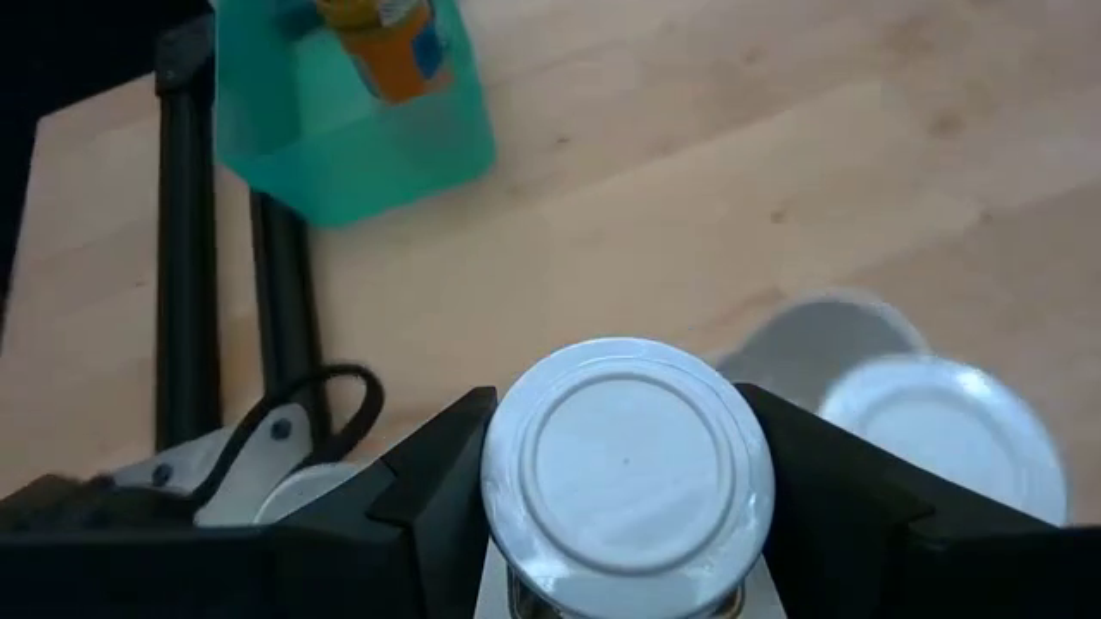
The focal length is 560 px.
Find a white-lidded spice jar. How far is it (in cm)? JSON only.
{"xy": [628, 465], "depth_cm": 8.2}
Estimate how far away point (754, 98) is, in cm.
28.7
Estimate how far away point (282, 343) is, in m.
0.260
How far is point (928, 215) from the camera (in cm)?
24.8
